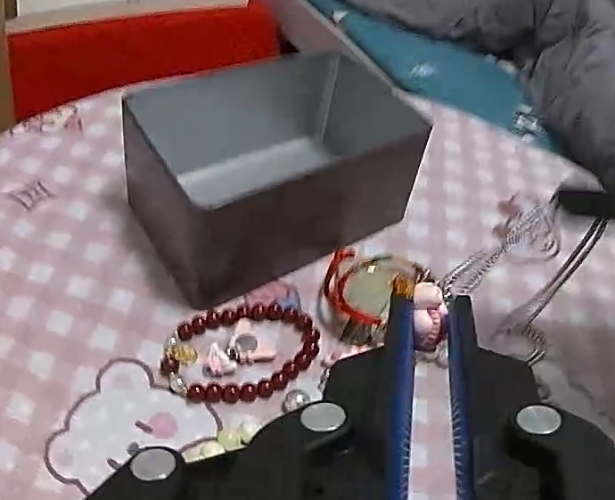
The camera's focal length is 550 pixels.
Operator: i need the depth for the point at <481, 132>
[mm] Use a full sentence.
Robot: The camera sees the point at <481, 132> at a depth of 409 mm.
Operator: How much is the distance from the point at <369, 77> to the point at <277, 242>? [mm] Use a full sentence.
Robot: A string stretched from the point at <369, 77> to the point at <277, 242> would measure 119 mm.
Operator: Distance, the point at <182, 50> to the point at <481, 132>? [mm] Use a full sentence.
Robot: Measured point to point, the point at <182, 50> and the point at <481, 132> are 1102 mm apart.
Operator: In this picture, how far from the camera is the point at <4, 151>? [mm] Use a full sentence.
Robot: The depth of the point at <4, 151> is 314 mm.
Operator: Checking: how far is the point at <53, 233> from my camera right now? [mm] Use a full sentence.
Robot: The point at <53, 233> lies at roughly 279 mm from the camera.
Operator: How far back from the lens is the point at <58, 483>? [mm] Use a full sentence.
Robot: From the viewpoint of this photo, the point at <58, 483> is 191 mm away.
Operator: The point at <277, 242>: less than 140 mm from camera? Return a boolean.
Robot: False
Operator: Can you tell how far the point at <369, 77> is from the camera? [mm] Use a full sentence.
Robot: The picture puts the point at <369, 77> at a depth of 310 mm.
